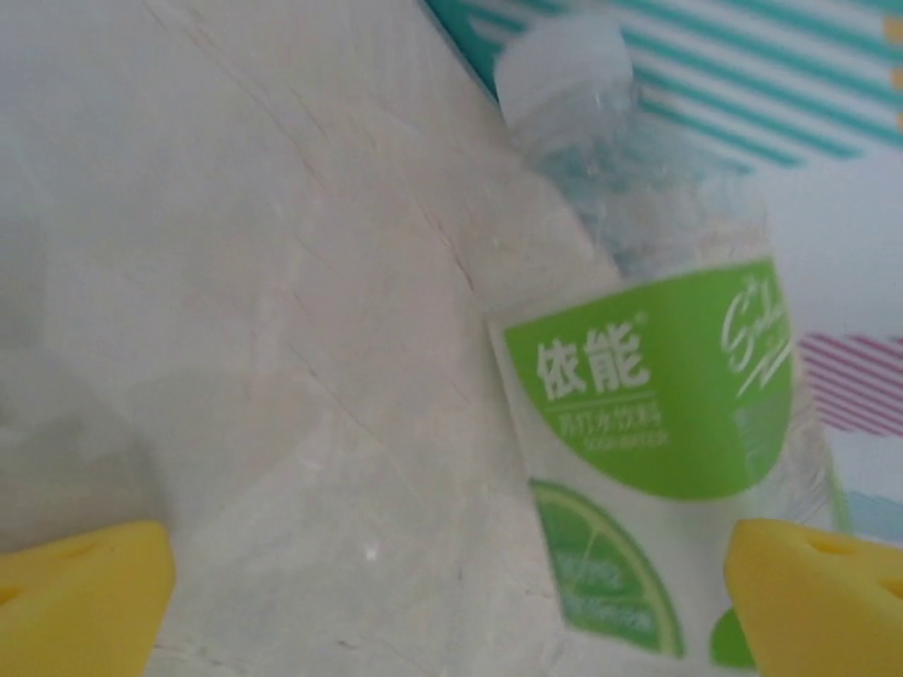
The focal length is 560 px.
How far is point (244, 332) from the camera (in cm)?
10.6
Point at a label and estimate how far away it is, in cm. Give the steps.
Location: (659, 380)
Edge pixels: (635, 288), (693, 498)
Apparent span = √((693 - 635)² + (498 - 288)²) = 218 px
True span ≈ 4.5 cm
Distance = focal length × true span / apparent span = 560 × 4.5 / 218 = 11.6 cm
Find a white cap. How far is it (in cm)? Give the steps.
Location: (569, 50)
Edge pixels: (497, 85), (621, 37)
Apparent span = √((621 - 497)² + (85 - 37)²) = 133 px
True span ≈ 3.2 cm
Distance = focal length × true span / apparent span = 560 × 3.2 / 133 = 13.5 cm
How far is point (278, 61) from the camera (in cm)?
10.7
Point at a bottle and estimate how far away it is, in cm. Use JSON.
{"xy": [663, 412], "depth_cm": 11.4}
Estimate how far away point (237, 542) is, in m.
0.109
